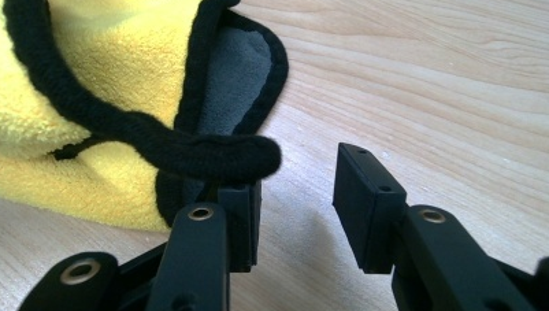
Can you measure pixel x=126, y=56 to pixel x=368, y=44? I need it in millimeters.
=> ~131 millimeters
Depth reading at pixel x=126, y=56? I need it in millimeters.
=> ~142 millimeters
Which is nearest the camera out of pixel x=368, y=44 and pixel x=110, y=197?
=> Pixel x=110, y=197
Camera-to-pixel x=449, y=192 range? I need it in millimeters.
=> ~127 millimeters
